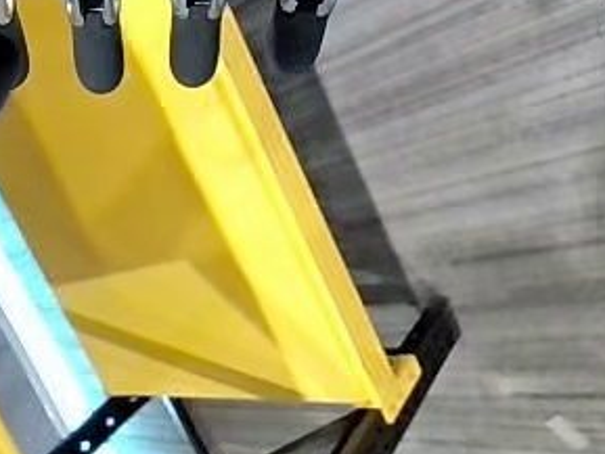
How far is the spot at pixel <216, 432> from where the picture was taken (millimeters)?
1120 mm
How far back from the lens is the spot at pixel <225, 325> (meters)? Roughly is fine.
0.69 m
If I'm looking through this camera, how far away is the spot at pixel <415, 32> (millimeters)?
649 mm
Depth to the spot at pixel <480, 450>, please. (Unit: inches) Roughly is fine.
34 in
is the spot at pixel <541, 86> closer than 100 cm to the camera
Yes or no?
yes
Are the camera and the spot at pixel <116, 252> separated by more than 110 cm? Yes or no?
no
